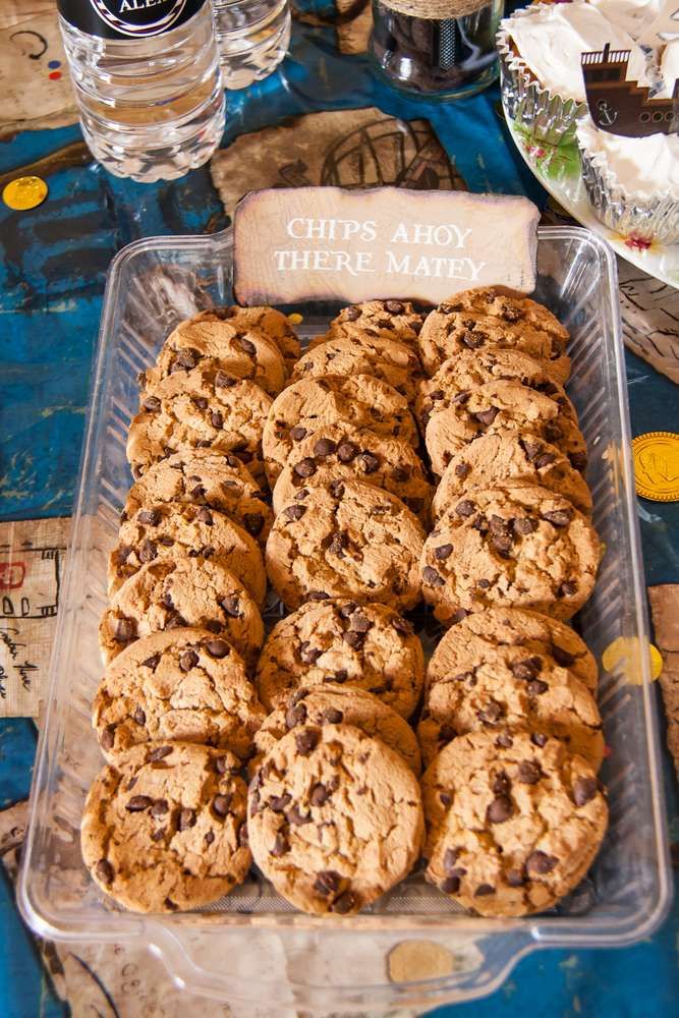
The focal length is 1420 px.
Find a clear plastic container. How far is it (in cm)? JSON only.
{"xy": [409, 912], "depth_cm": 46.4}
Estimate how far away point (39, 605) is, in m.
0.585
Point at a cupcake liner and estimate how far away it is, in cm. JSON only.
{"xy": [532, 95], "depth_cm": 63.3}
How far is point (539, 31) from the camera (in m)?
0.632
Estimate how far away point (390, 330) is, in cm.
58.6
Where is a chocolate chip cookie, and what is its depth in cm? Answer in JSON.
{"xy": [333, 818], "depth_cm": 45.1}
